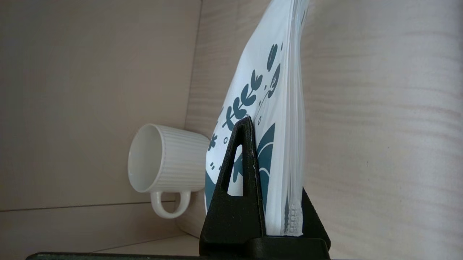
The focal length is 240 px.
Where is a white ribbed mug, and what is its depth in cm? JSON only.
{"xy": [166, 163], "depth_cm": 28.9}
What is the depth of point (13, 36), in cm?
26.2
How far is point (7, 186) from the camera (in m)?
0.255
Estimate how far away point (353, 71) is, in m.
0.253
